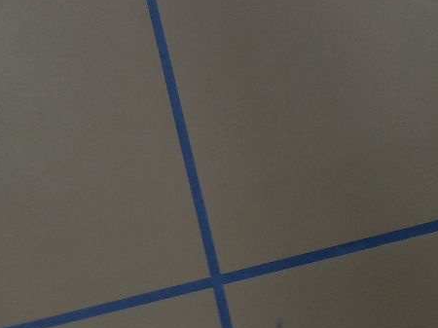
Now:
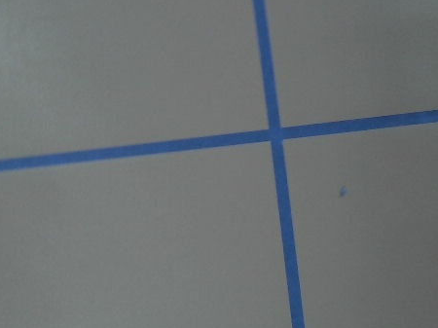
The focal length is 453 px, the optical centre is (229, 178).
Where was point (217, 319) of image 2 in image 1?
out of view
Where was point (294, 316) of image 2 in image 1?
out of view
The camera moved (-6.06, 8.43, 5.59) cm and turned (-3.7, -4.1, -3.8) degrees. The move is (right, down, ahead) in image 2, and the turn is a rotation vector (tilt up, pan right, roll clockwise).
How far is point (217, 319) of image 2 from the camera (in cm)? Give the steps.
Match in image 1: out of view, so can't triangulate
Estimated depth ≈ 37.2 cm
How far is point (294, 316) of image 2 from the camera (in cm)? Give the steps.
Match in image 1: out of view, so can't triangulate
Estimated depth ≈ 36.8 cm
